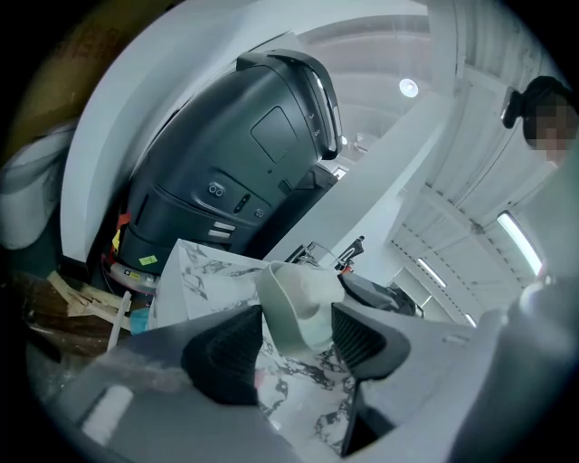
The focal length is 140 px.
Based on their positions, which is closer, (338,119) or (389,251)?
(338,119)

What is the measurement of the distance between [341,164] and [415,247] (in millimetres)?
4733

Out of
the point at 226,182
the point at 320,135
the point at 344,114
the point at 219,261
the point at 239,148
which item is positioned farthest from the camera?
the point at 344,114

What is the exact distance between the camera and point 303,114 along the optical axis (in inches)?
14.12

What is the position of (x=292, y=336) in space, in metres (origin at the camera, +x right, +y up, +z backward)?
(-0.001, -0.069, -0.080)

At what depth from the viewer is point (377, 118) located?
9.774 feet

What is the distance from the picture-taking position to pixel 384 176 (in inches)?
22.04

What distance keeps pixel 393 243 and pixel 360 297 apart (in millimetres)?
5677

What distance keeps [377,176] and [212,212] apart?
2.386 feet

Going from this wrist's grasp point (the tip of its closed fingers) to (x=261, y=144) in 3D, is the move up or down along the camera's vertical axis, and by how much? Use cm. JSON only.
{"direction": "up", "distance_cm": 32.7}

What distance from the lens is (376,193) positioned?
0.559 m

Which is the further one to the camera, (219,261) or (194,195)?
(194,195)

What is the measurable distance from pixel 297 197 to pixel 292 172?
1.227 ft

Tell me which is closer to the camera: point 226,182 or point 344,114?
point 226,182

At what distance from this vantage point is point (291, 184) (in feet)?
1.932

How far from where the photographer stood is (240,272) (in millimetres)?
271

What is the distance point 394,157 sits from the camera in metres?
0.553

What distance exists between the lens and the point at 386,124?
2913 millimetres

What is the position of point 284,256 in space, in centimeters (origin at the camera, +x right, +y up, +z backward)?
(-4.8, -10.7, -69.9)

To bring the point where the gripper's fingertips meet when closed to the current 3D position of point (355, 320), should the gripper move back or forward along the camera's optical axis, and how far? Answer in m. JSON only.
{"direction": "back", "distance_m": 0.047}

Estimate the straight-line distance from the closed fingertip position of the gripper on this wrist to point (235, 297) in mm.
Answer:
175

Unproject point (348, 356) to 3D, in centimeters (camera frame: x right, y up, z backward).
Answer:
(3.4, -7.6, -6.5)

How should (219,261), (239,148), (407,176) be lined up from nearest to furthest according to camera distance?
(219,261)
(239,148)
(407,176)

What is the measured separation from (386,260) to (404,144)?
5028 millimetres

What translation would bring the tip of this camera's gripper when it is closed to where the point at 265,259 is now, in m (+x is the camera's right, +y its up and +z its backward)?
(-0.167, -0.083, -0.641)

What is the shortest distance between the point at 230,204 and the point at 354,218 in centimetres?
50.8

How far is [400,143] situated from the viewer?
554 mm
